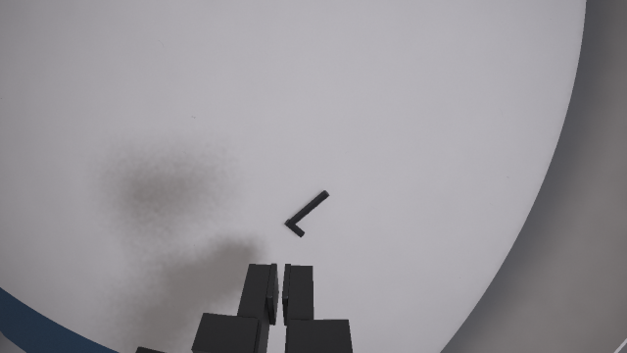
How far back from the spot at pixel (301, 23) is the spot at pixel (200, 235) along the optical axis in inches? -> 1.9 in
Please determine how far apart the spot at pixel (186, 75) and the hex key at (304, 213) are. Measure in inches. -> 4.0 in
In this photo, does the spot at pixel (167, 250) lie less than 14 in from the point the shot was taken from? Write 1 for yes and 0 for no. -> 1
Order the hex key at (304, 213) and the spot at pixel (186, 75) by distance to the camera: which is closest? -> The spot at pixel (186, 75)
